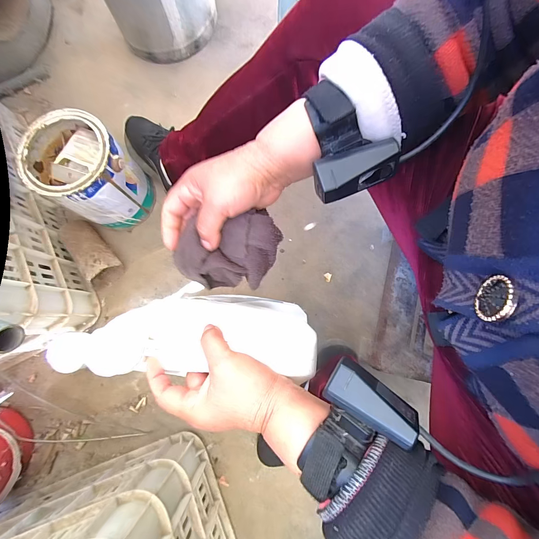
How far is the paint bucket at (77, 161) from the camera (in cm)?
53.4
